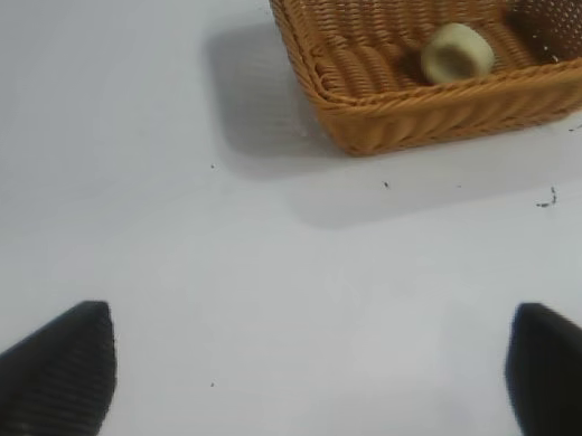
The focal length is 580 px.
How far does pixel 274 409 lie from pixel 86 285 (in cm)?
15.0

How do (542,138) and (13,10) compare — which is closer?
(542,138)

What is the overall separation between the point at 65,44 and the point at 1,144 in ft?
0.405

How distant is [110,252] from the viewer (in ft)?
1.315

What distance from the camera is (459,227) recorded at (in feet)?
1.329

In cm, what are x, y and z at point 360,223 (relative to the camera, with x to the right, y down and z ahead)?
(5.0, 0.4, 40.8)

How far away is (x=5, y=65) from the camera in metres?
0.514

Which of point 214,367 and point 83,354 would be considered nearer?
point 83,354

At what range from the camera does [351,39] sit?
0.506 m

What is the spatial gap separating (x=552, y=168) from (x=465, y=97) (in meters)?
0.117

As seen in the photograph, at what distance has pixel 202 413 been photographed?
0.335 meters

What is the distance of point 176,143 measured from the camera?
1.503ft

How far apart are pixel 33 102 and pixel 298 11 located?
0.229 meters

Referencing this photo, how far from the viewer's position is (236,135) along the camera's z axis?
0.463m

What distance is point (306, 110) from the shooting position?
18.75 inches

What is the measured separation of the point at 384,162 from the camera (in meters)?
0.440

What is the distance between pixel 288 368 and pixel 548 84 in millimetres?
251

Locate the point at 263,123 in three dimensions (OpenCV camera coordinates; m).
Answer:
(-0.022, -0.077, 0.469)

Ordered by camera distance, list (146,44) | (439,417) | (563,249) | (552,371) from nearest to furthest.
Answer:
1. (552,371)
2. (439,417)
3. (563,249)
4. (146,44)

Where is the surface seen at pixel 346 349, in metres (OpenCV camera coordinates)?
(0.034, 0.080, 0.354)

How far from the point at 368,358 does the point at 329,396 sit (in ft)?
0.109

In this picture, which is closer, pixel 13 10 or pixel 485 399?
pixel 485 399

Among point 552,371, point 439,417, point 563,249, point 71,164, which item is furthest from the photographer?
point 71,164
